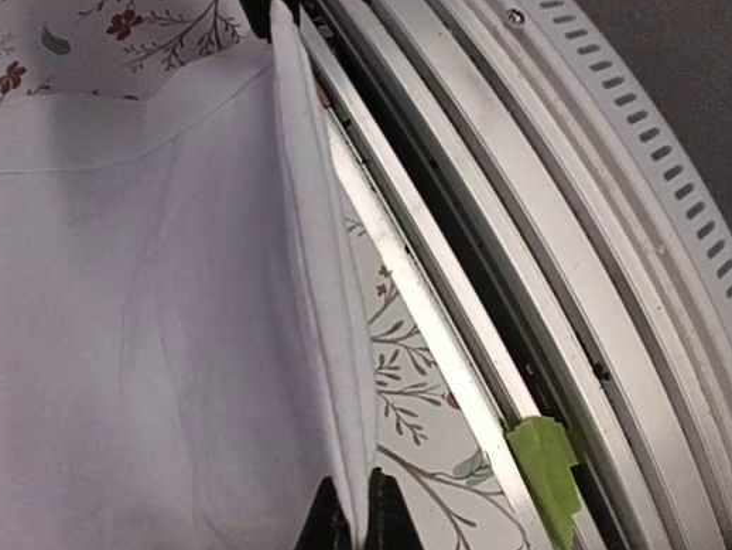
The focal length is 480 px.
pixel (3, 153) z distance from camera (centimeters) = 15.9
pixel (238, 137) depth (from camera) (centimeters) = 17.1
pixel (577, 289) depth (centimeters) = 18.3
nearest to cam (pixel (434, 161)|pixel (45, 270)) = pixel (45, 270)
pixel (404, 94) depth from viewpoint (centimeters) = 19.7
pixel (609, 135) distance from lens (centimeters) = 20.2
